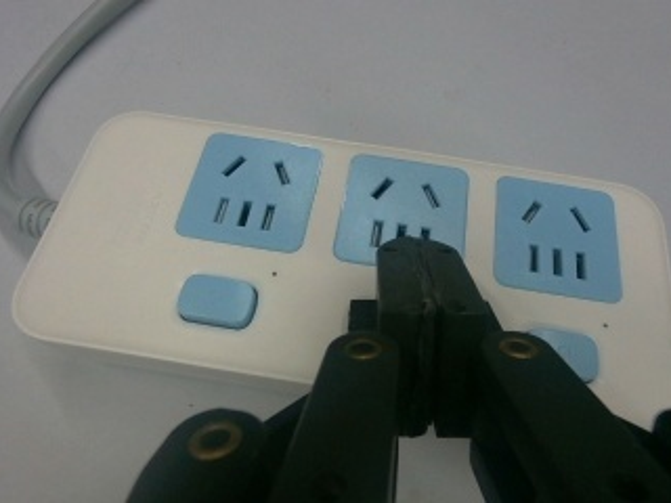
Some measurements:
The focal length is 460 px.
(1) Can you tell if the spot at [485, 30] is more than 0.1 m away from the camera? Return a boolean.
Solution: True
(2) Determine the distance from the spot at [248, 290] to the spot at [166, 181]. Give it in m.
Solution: 0.041 m
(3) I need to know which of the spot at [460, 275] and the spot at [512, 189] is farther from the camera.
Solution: The spot at [512, 189]
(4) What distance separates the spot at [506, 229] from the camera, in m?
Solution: 0.120 m
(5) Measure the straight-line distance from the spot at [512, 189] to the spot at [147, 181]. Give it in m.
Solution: 0.102 m
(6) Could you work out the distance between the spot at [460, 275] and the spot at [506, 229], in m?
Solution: 0.044 m
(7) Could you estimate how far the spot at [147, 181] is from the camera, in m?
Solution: 0.129 m
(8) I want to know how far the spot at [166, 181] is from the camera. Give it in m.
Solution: 0.129 m
